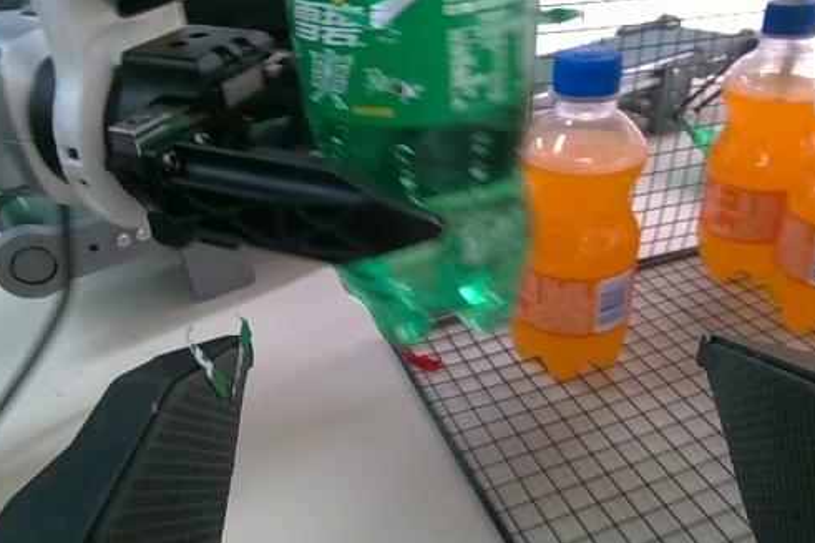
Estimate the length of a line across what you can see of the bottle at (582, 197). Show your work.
Real size ≈ 15.8 cm
Edges: (572, 376), (591, 47)
Size in the image = sqrt((591 - 572)^2 + (376 - 47)^2) = 330 px
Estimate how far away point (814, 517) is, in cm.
7.2
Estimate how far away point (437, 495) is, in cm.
28.8
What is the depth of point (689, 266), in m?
0.42
